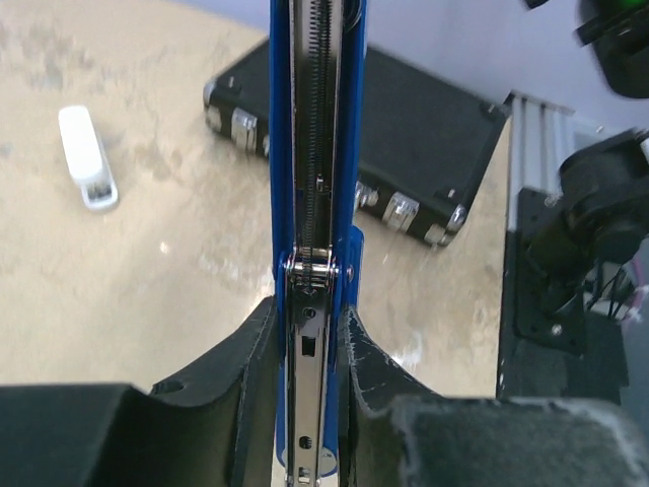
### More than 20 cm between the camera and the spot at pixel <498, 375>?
Yes

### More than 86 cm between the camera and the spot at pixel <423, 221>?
No

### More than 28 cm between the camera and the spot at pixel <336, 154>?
No

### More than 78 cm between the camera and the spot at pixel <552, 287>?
No

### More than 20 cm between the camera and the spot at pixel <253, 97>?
Yes

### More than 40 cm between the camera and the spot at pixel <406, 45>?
Yes

